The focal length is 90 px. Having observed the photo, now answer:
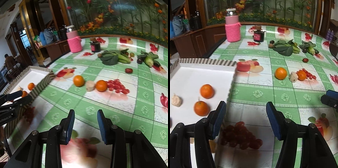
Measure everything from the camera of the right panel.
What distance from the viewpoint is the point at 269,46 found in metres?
0.380

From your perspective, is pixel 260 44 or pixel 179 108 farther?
pixel 260 44

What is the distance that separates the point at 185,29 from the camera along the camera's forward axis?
0.914 m

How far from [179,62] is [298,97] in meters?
0.394

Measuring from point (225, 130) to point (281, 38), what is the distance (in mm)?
555

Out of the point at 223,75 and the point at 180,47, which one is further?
the point at 180,47

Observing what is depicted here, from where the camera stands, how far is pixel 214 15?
931 millimetres

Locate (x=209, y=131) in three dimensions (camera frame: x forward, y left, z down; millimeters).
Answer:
(63, 38, 42)

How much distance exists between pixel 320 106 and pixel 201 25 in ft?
5.083

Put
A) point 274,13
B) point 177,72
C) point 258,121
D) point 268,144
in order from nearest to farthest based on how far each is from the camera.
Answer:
point 268,144 → point 258,121 → point 177,72 → point 274,13

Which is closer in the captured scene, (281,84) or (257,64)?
(281,84)

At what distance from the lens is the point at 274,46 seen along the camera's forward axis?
37.7 cm

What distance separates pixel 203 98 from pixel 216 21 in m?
1.326

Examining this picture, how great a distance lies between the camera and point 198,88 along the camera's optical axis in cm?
19.7

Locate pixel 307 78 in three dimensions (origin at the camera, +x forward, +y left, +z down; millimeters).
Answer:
(259, -183, -18)

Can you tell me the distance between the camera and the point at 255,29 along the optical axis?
1.688 ft

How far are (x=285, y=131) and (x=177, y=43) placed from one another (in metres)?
1.699

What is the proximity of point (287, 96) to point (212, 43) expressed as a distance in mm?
1423

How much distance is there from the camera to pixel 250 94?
0.680 feet

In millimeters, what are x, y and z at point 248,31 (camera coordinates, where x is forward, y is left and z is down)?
(520, 33, -352)

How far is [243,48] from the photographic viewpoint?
0.375m

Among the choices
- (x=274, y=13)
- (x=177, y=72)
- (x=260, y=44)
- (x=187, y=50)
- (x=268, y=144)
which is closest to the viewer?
(x=268, y=144)

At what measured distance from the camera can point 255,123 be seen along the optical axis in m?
0.159
